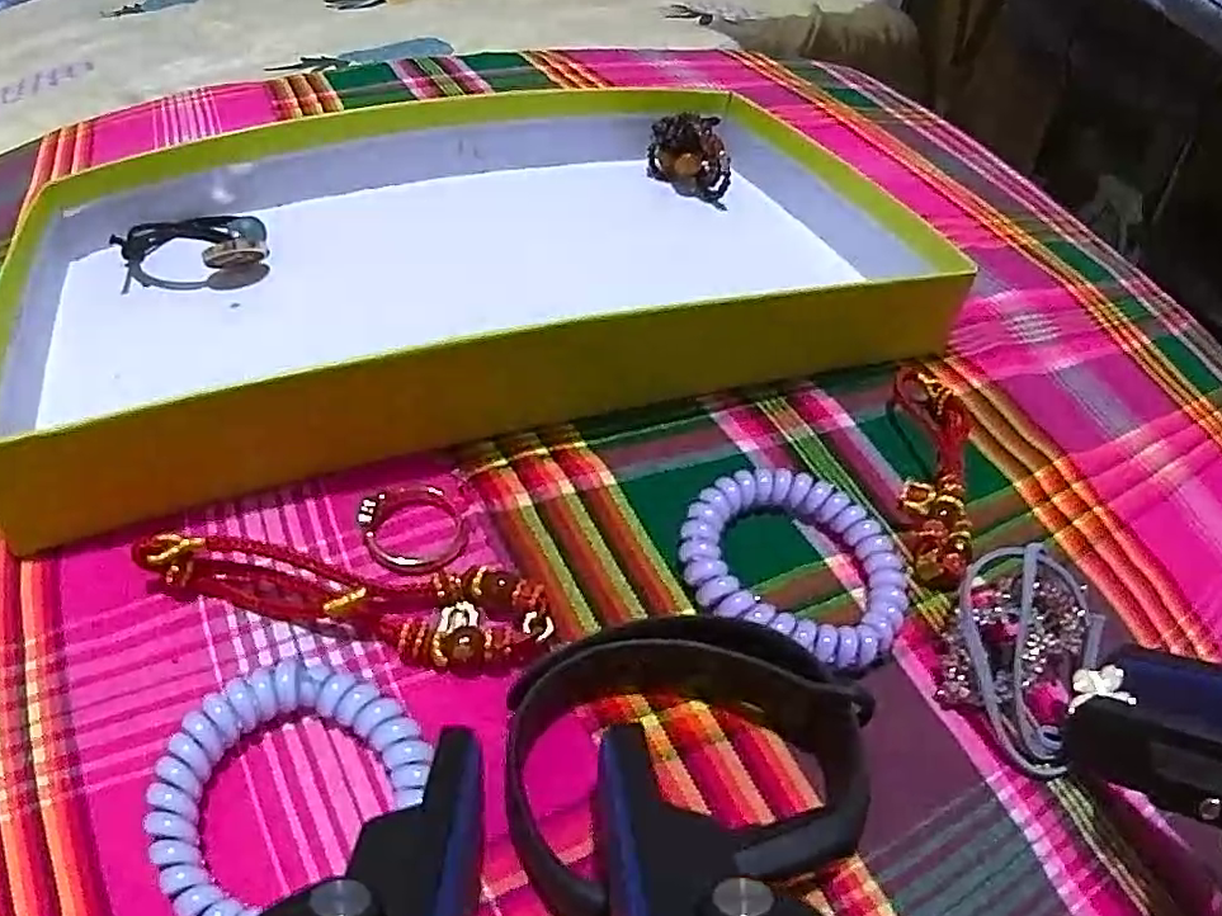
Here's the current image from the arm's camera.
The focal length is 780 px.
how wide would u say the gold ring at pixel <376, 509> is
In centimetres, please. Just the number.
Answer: 2.3
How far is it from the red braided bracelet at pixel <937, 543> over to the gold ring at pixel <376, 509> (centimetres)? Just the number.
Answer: 13.2
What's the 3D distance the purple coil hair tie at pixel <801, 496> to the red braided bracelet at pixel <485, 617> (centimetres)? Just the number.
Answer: 8.0
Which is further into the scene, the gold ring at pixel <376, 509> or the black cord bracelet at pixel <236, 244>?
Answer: black cord bracelet
